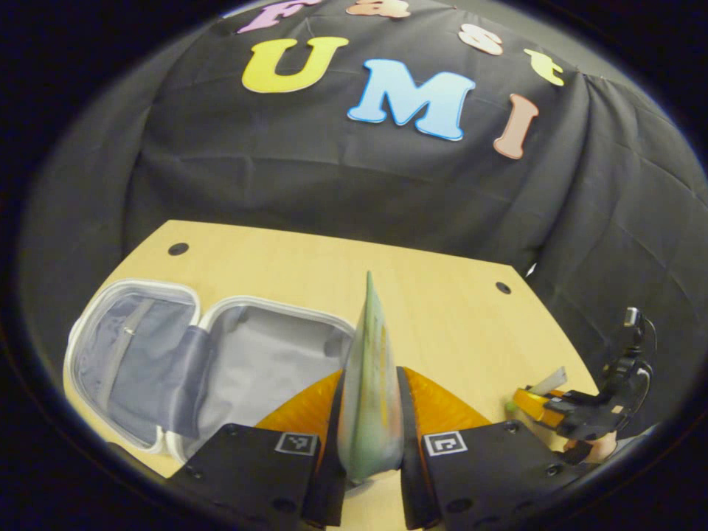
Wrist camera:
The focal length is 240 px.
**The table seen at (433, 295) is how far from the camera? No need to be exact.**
The range from the camera to the table seen at (433, 295) is 22 inches.

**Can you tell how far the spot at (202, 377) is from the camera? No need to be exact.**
The scene depth at the spot at (202, 377) is 9 inches.

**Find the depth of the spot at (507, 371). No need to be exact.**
From the viewpoint of this photo, the spot at (507, 371) is 14 inches away.

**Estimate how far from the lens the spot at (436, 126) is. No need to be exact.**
The spot at (436, 126) appears at a camera distance of 25 inches.

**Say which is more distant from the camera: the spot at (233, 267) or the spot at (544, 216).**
Comparing the spot at (544, 216) and the spot at (233, 267), the more distant object is the spot at (544, 216).

